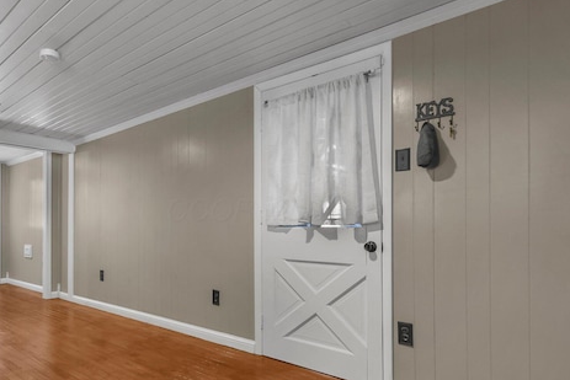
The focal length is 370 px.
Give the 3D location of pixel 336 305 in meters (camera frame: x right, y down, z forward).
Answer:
(0.37, 0.85, 2.69)

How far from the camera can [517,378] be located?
204 centimetres

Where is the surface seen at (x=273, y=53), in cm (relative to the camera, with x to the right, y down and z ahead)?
(-10, -104, 288)

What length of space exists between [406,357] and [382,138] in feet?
4.68

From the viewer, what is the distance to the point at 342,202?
2678 mm

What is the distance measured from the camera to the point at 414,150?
8.00 ft

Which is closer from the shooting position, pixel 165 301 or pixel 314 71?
pixel 314 71

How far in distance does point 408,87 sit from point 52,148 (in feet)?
15.5

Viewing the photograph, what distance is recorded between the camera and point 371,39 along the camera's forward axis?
8.65ft

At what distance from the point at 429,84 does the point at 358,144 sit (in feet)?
1.81

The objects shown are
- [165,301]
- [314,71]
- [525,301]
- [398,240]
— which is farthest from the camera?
[165,301]

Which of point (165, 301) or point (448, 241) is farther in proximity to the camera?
point (165, 301)

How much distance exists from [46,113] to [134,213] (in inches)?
58.3

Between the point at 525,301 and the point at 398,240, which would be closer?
the point at 525,301

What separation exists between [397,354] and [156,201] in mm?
2816

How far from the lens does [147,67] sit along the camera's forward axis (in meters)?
2.96

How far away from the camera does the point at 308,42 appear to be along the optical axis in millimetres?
2738

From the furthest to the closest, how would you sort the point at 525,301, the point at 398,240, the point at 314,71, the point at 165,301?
1. the point at 165,301
2. the point at 314,71
3. the point at 398,240
4. the point at 525,301

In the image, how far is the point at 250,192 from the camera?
3.23m

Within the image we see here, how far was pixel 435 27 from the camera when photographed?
2421mm

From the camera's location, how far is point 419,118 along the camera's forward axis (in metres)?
2.44

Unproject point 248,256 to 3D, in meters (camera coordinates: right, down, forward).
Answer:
(-0.34, 0.59, 3.20)

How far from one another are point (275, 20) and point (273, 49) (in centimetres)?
41
